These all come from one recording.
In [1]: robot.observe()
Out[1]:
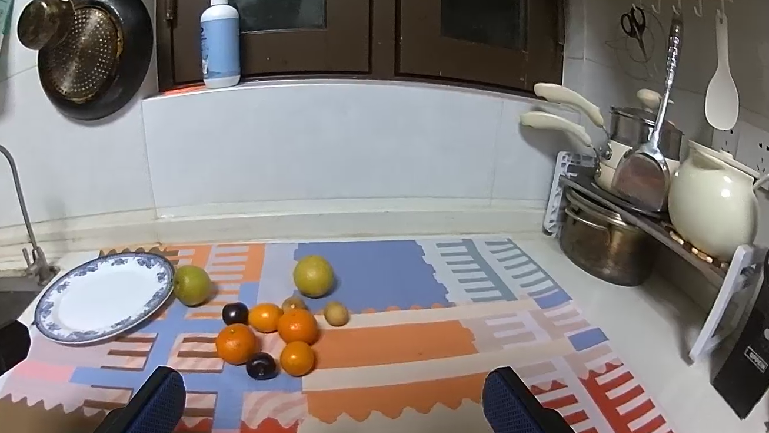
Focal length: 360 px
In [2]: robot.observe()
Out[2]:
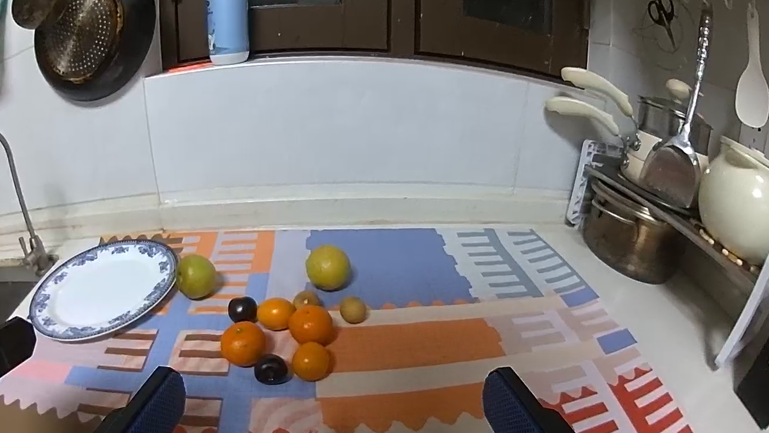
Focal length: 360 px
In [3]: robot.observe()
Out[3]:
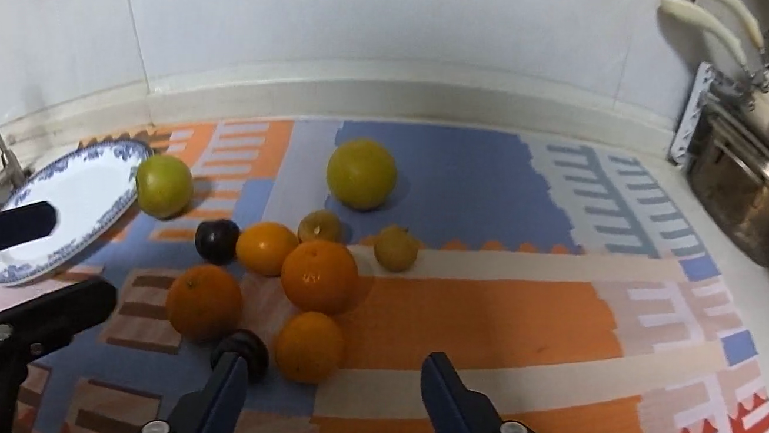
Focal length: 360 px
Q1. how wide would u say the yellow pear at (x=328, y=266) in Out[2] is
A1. I'd estimate 0.049 m.

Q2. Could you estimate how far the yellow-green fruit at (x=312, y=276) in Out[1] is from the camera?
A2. Its depth is about 0.423 m.

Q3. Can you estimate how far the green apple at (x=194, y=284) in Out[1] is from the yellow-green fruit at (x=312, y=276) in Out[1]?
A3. It's about 0.141 m.

